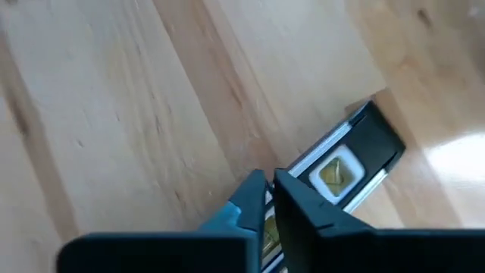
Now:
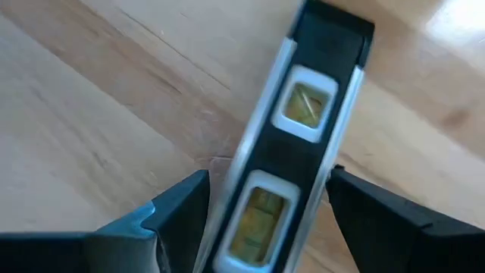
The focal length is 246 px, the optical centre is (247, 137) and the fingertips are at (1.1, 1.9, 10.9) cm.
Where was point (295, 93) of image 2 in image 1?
[331, 163]
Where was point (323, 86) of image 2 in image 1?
[355, 169]
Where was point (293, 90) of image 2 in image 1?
[331, 160]
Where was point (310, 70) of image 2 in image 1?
[351, 153]
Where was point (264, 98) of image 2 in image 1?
[311, 155]
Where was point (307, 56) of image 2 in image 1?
[354, 142]
